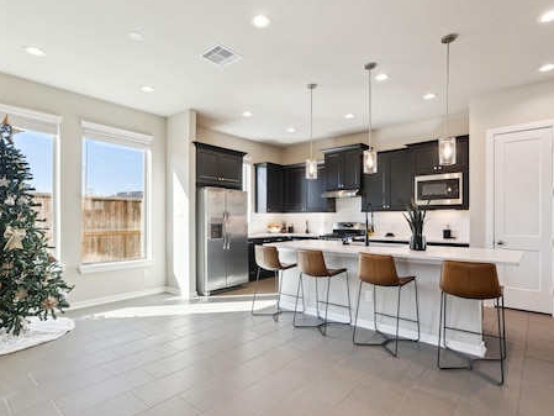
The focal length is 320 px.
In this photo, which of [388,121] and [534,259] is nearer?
[534,259]

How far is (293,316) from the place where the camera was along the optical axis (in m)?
4.05

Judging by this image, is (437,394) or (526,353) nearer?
(437,394)

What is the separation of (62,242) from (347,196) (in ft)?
16.7

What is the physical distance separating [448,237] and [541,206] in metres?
1.54

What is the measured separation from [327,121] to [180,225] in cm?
319

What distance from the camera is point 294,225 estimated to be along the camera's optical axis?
779cm

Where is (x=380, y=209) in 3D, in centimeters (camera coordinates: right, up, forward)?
(193, -3, 603)

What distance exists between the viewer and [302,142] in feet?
24.7

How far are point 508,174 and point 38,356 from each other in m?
5.81

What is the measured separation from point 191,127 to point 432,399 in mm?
4678

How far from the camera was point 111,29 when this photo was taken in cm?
298

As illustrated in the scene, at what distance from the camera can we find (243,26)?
2.94m

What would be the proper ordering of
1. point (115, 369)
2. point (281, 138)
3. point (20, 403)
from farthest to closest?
point (281, 138)
point (115, 369)
point (20, 403)

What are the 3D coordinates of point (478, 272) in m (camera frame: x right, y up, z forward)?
(1.57, -0.51, 2.51)

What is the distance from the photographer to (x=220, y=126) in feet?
19.9

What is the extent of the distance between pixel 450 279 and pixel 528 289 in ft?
8.08

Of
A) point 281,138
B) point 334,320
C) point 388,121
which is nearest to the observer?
point 334,320

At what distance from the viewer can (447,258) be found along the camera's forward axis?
2855mm

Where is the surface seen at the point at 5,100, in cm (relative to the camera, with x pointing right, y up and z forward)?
(-329, 129, 386)

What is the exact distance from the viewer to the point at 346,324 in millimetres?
3747

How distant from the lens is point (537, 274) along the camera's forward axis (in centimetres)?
414
